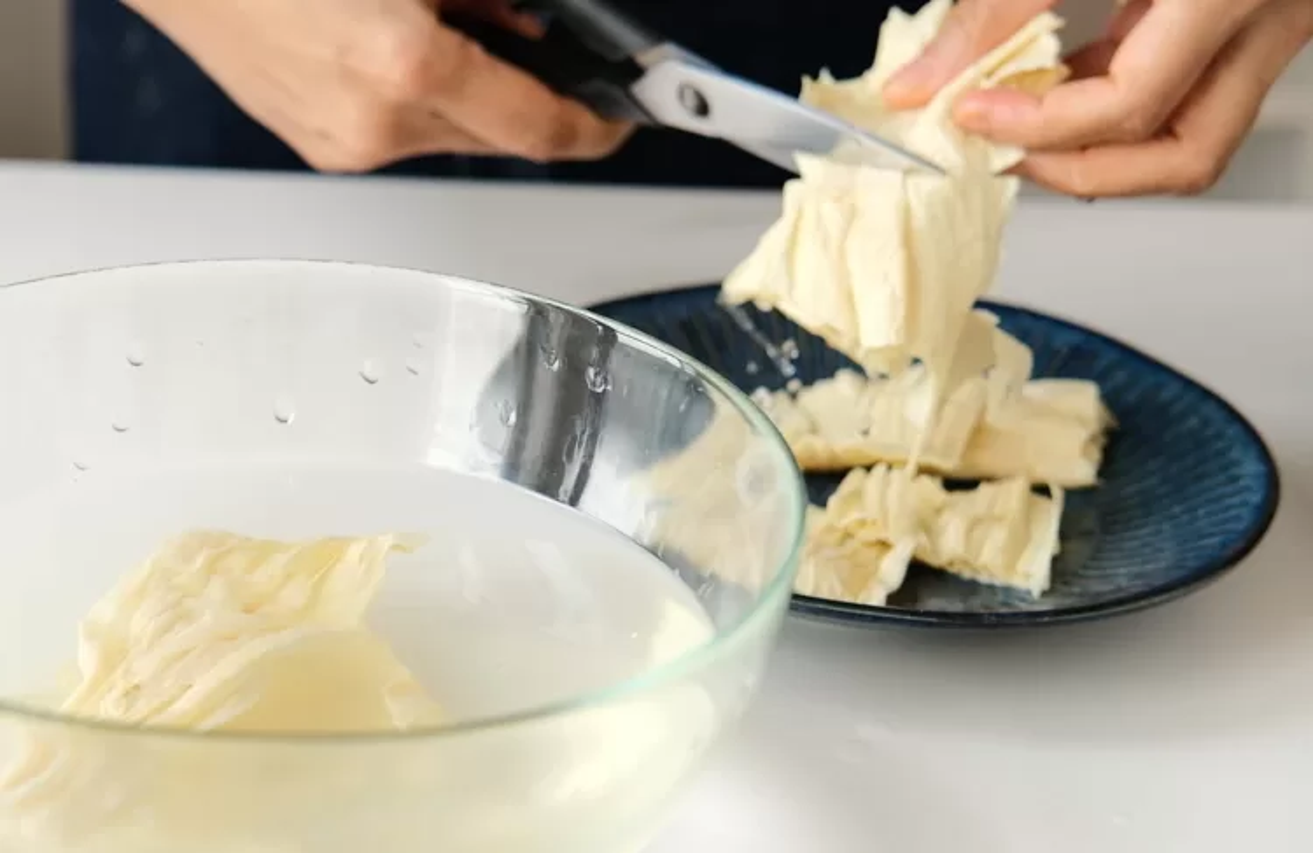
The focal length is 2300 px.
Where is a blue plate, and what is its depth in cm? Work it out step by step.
Location: (1109, 528)
Edges: (594, 307), (1261, 533)
Size in pixels = sqrt((1261 - 594)^2 + (533 - 307)^2) = 704 px
Physical size: about 19.6 cm
Depth = focal length * physical size / size in pixels = 2300 * 19.6 / 704 = 64.0 cm
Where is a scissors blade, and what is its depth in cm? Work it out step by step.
Location: (753, 112)
Edges: (638, 81), (942, 172)
Size in pixels = sqrt((942 - 638)^2 + (172 - 81)^2) = 317 px
Physical size: about 9.1 cm
Depth = focal length * physical size / size in pixels = 2300 * 9.1 / 317 = 66.0 cm
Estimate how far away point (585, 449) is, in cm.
55.2
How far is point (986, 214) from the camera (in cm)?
65.2
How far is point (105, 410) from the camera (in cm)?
54.8
